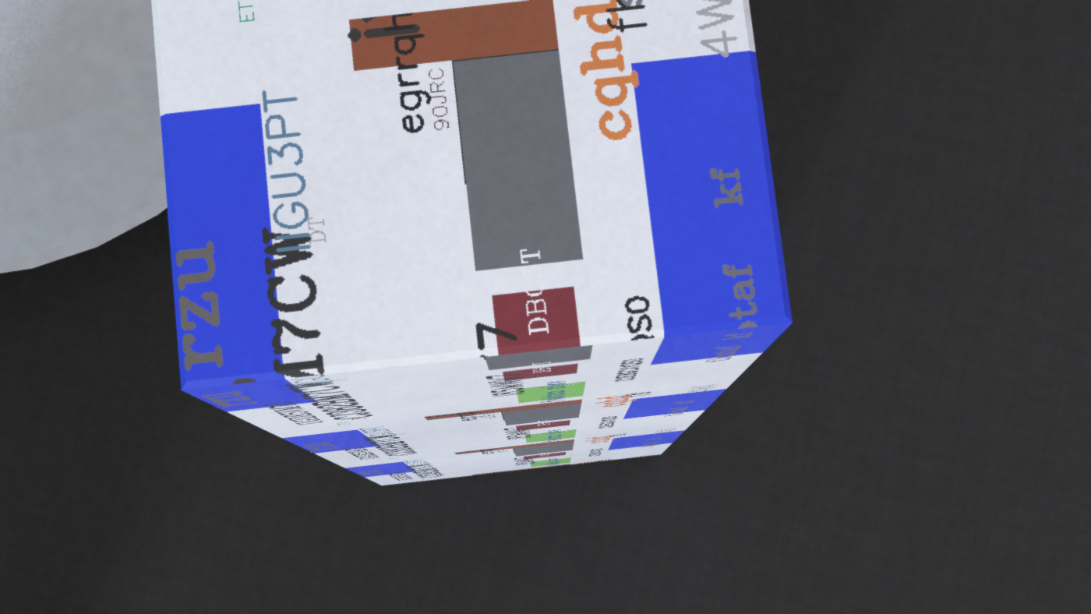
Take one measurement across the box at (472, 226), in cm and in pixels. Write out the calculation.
True size ≈ 6.6 cm
Endpoints: (171, 250), (775, 203)
Size in the image = √((775 - 171)² + (250 - 203)²) = 606 px
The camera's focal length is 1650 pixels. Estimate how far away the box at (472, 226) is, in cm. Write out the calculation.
Distance from the camera = focal length × true size / size in the image = 1650 × 6.6 / 606 = 18.0 cm
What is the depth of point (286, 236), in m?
0.181
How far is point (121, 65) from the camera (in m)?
0.405
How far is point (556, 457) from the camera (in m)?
0.362
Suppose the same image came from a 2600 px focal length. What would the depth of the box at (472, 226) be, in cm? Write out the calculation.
Distance from the camera = focal length × true size / size in the image = 2600 × 6.6 / 606 = 28.3 cm
